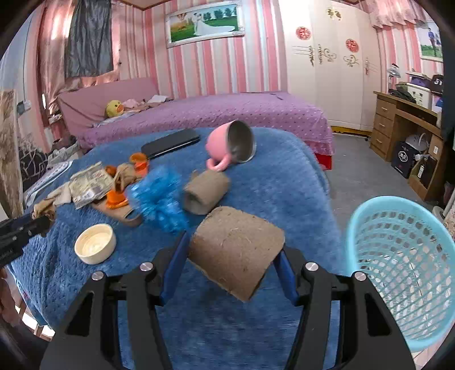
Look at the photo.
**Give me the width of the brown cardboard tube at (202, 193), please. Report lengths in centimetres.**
Around 4.5 cm, I'd say.

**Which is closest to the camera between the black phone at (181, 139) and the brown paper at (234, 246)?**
The brown paper.

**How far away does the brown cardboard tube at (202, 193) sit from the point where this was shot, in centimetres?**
Roughly 20.7 cm.

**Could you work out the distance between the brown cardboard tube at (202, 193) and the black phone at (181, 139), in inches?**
My estimate is 10.5 in.

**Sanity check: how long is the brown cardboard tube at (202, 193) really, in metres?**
0.066 m.

